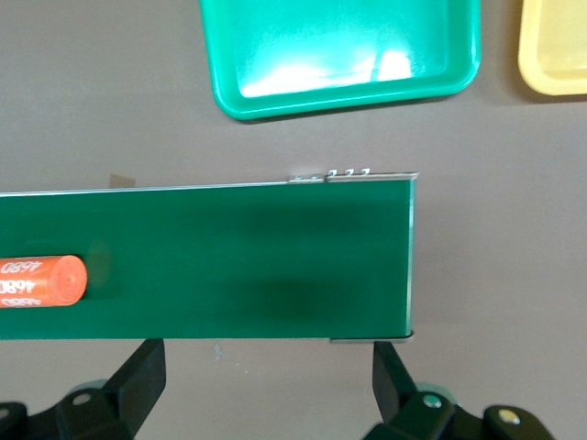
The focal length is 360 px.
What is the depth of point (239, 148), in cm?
37.8
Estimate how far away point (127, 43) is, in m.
0.363
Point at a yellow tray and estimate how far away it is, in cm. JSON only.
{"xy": [553, 34], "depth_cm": 33.4}
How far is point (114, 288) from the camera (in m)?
0.339
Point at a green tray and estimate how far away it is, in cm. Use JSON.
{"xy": [284, 57], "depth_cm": 35.6}
